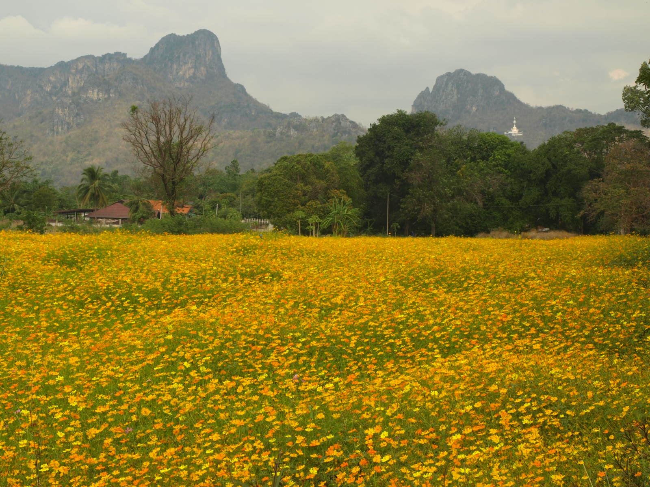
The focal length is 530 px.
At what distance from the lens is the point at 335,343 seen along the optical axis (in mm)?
8180

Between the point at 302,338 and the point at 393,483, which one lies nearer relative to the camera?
the point at 393,483

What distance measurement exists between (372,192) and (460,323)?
40.5m

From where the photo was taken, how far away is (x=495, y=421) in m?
5.20

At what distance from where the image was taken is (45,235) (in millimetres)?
22438

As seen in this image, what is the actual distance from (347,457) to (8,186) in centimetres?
3677

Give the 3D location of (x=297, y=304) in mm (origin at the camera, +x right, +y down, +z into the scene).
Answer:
(-548, 1196, 10391)

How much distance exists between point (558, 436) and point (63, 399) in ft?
18.7

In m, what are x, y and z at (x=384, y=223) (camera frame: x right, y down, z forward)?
(5.63, -1.89, 49.56)

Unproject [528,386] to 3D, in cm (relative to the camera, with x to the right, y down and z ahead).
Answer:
(222, 156, 576)

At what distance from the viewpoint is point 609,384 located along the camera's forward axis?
5602 millimetres

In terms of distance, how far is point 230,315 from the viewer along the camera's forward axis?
898cm

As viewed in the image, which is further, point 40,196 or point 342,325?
point 40,196

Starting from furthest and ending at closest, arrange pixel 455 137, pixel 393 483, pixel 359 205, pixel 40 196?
pixel 455 137, pixel 40 196, pixel 359 205, pixel 393 483

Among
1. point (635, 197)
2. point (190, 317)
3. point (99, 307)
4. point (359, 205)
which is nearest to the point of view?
point (190, 317)

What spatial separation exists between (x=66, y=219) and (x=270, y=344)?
1218 inches

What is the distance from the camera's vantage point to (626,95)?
4138 cm

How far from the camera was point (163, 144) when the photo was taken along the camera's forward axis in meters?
33.4

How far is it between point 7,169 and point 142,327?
29.1 metres

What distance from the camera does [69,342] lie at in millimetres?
8555

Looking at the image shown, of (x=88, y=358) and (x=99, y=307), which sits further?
(x=99, y=307)

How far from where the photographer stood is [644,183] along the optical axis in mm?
31062

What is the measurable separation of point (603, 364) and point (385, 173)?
142 ft
